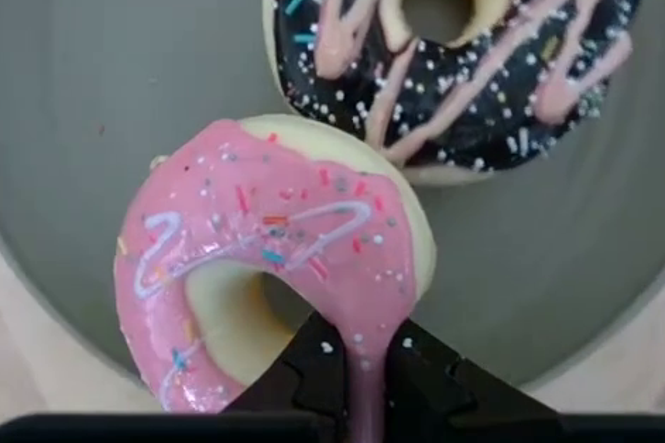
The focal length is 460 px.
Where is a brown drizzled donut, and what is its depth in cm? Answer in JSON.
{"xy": [449, 69], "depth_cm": 10.1}
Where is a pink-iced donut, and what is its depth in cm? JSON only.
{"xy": [266, 253], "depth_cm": 9.4}
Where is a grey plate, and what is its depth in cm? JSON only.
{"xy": [40, 140], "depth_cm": 14.0}
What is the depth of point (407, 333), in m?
0.09
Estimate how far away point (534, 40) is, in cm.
9.8
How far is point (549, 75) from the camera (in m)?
0.10
